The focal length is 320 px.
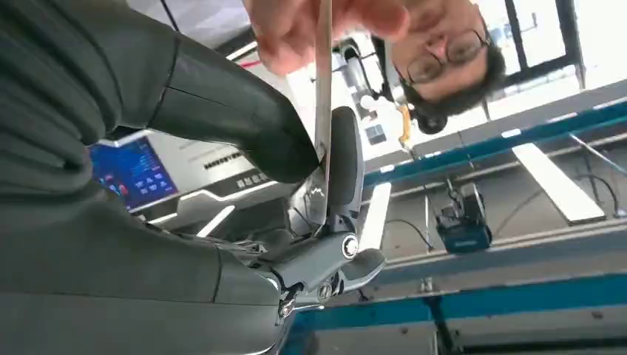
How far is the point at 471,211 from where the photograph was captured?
1.86 m

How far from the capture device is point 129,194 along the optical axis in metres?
5.75

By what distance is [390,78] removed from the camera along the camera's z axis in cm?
177.6
